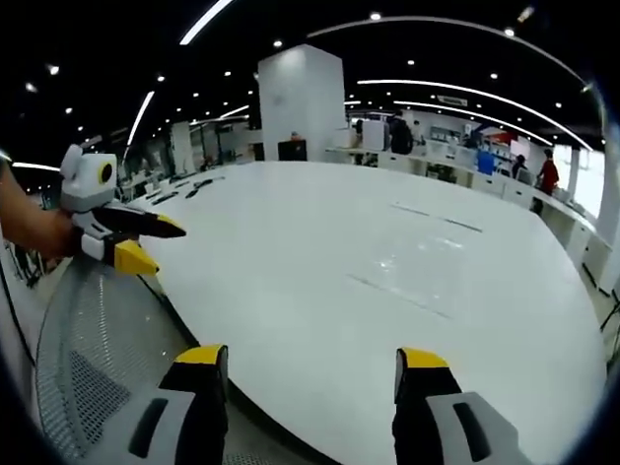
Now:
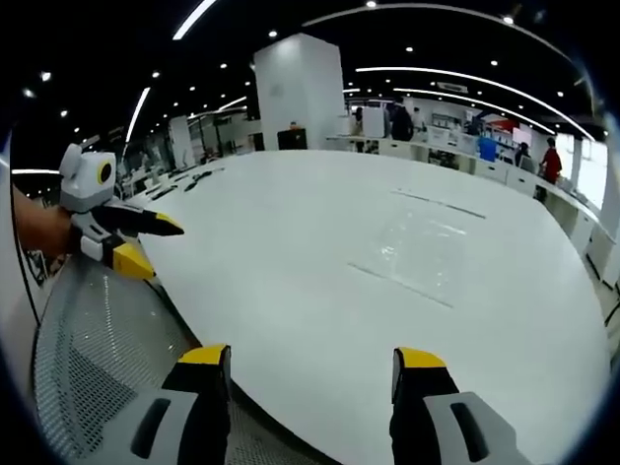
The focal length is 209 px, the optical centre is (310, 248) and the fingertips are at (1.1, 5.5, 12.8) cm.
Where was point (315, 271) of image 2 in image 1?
[316, 281]
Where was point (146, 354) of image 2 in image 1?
[144, 355]
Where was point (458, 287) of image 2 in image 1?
[455, 299]
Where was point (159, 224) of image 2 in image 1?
[160, 225]
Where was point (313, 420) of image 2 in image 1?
[315, 423]
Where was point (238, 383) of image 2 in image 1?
[235, 383]
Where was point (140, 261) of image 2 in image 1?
[143, 257]
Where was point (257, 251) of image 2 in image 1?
[259, 260]
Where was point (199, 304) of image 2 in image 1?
[200, 309]
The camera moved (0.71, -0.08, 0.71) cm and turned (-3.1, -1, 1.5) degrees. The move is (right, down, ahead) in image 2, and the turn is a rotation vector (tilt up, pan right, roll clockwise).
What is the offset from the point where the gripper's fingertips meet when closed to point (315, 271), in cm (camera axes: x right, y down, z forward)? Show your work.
Match in image 1: (316, 281)
Lens distortion: small
Corrected for the turn = (316, 281) rotated by (3.1, 1, -1.5) degrees = (320, 269)
Shift in x = 320 - 315 = 5 px, too small to triangulate
Depth: about 29.9 cm
Right of the camera = (x - centre x) * depth / focal length = (315 - 310) * 29.9 / 209 = 0.7 cm
Down from the camera = (y - centre y) * depth / focal length = (271 - 248) * 29.9 / 209 = 3.3 cm
From the fingertips = (right, down, depth) - fingertips = (0.7, 3.3, 29.9) - (1.1, 5.5, 12.8) = (-0.4, -2.2, 17.1) cm
Is that point where the fingertips would close? no
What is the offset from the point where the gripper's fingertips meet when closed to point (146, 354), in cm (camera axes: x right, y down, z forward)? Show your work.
Match in image 1: (144, 355)
Lens distortion: too large to triangulate
Depth: about 14.4 cm
Right of the camera: about -16.8 cm
Down from the camera: about 10.9 cm
From the fingertips = (right, down, depth) - fingertips = (-16.8, 10.9, 14.4) - (1.1, 5.5, 12.8) = (-17.9, 5.4, 1.6) cm
Is that point where the fingertips would close? no
